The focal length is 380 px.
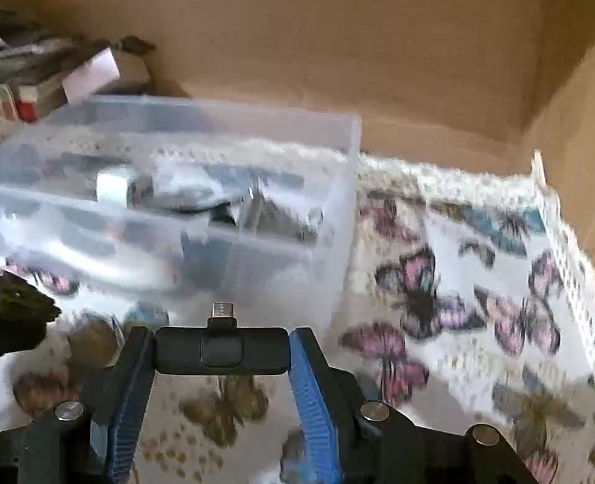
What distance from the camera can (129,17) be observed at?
0.347m

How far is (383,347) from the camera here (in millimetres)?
209

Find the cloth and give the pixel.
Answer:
(446,393)

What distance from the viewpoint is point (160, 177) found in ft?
1.076

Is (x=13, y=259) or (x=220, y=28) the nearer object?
(x=13, y=259)

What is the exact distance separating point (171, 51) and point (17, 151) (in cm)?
21.3

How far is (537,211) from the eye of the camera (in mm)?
308

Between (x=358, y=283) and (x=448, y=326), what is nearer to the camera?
(x=448, y=326)

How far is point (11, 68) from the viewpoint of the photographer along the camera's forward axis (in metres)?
0.272

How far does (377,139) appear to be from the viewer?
41.0cm

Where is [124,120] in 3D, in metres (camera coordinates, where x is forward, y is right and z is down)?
(0.318, -0.157, -0.116)

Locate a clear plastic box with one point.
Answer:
(167, 188)

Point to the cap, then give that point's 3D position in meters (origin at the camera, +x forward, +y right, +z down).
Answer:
(118, 187), at (0.250, -0.126, -0.040)

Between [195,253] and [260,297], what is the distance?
38 millimetres

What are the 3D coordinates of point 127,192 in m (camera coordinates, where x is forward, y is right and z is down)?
(0.250, -0.119, -0.036)

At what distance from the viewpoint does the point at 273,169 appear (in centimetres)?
34.5

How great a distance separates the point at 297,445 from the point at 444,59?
1.203 ft

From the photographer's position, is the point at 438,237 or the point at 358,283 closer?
the point at 358,283

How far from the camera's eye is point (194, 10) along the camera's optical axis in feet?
1.119

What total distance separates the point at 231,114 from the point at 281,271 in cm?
18.0
